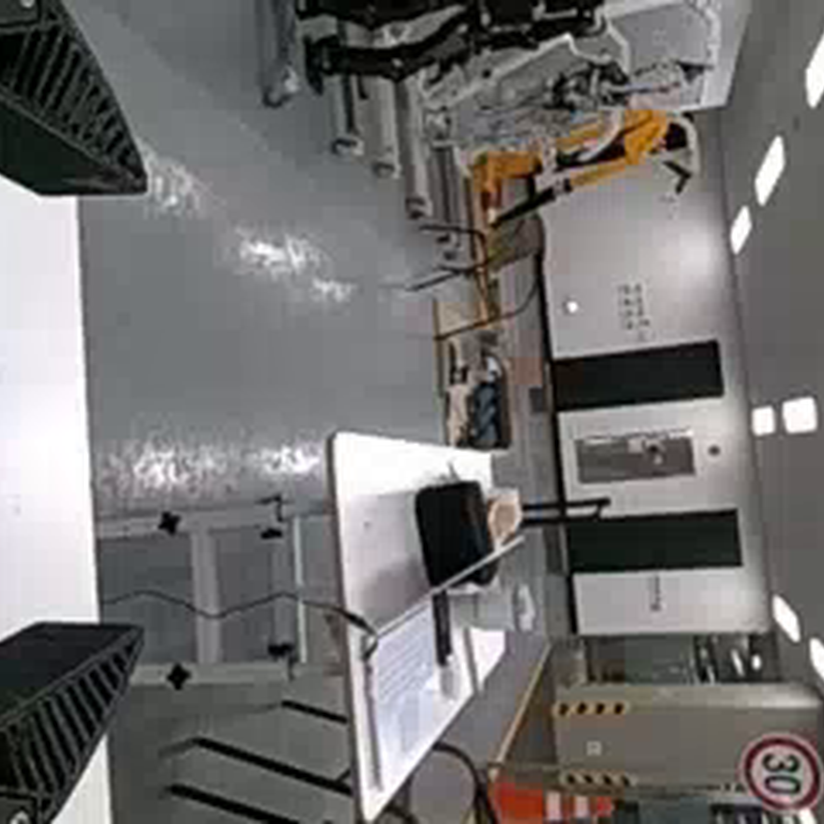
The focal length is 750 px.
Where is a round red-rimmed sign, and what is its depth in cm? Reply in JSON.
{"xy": [784, 781], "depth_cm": 426.9}
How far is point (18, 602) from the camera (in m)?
0.465
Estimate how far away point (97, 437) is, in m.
1.722
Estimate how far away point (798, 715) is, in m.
7.005
